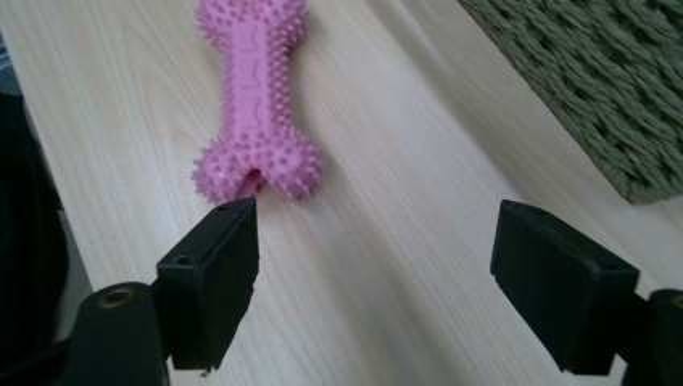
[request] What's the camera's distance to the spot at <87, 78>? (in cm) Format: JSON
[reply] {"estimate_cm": 20}
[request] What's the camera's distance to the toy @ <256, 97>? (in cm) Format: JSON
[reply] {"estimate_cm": 16}
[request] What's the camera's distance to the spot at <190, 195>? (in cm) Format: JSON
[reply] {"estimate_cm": 18}
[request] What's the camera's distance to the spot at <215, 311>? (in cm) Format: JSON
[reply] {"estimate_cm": 7}
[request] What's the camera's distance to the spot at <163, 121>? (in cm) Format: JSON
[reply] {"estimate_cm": 19}
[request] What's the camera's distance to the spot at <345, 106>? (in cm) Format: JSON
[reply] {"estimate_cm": 19}
